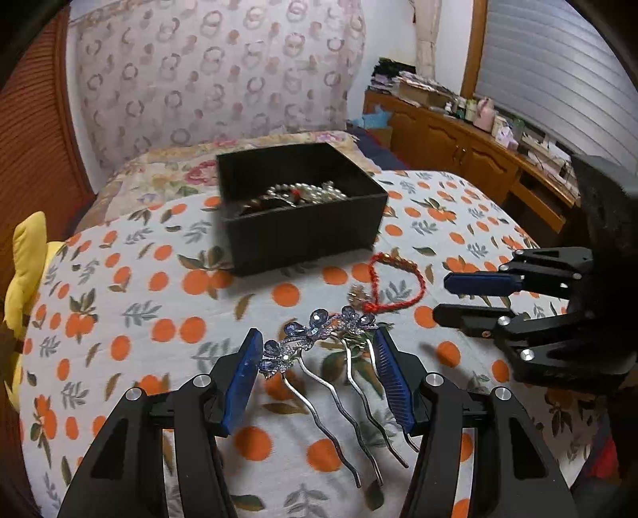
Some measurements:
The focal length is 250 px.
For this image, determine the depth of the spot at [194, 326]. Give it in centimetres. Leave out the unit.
15.6
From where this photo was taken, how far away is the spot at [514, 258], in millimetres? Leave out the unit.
146
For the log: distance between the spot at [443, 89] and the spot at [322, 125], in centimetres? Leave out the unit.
107.7
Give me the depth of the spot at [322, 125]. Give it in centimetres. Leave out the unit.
187.1
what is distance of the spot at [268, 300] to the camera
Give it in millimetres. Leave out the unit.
177
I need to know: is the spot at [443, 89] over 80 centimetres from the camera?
yes
